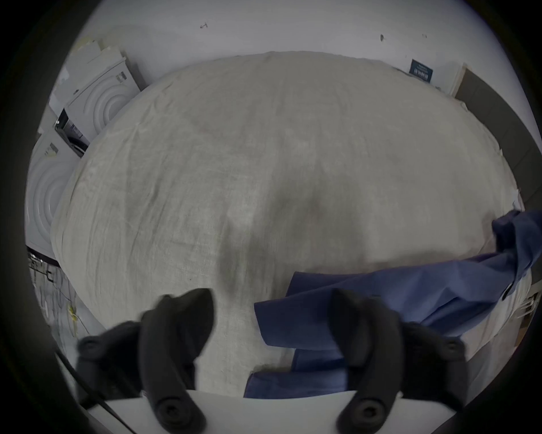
What depth would a depth sensor at the camera report for the surface at (335,166)?
[1] 0.080 m
[2] 0.171 m

2

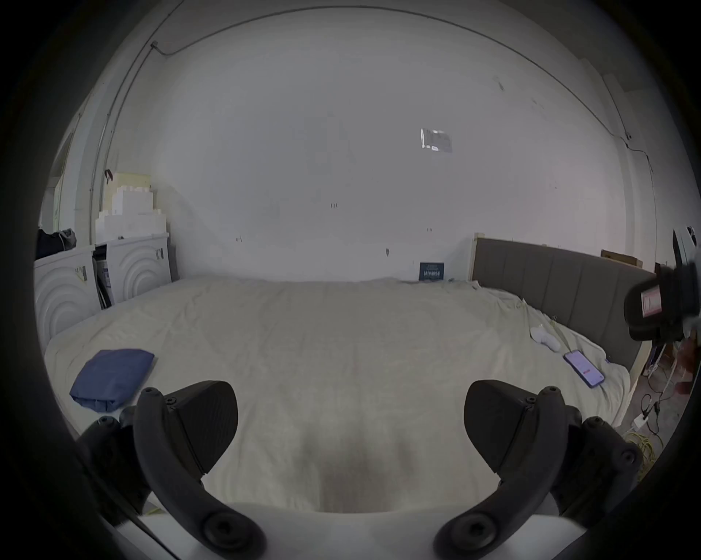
What depth would a depth sensor at the camera report for the surface at (250,195)?
[1] 1.764 m
[2] 2.658 m
[3] 0.777 m
[4] 1.170 m

4

